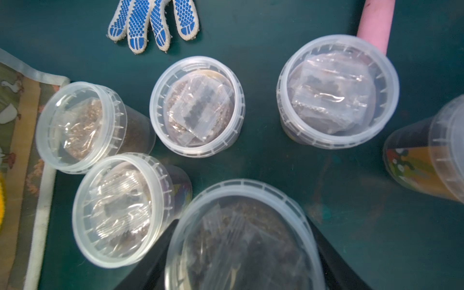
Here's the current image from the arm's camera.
I need the distance from the fingertips to the blue-dotted glove. Give it in millimetres. Return JSON. -> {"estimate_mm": 268}
